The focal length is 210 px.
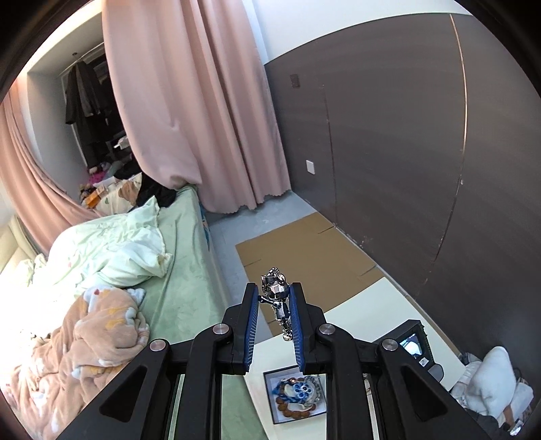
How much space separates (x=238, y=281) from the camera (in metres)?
1.200

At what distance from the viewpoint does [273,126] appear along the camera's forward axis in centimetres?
144.8

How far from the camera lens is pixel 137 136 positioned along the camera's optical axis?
3.316ft

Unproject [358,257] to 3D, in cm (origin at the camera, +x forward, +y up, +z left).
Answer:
(113.6, -12.5, -50.1)

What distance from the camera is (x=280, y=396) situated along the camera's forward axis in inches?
12.47

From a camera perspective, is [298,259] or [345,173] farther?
[298,259]

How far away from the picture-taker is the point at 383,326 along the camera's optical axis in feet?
1.318

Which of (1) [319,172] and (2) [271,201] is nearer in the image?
(1) [319,172]

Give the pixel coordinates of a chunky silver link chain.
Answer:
(278, 301)

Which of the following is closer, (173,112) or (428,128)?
(428,128)

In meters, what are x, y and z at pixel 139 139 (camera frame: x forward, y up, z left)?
(1.031, 0.613, 0.846)

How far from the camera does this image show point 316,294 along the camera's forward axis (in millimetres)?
1016

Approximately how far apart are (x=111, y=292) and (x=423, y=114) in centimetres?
117.7

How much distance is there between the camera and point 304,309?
90 mm

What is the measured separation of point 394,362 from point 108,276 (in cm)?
87.3

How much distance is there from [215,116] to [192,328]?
52.14 inches

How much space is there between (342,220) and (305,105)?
0.751 meters

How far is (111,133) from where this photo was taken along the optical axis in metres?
1.489
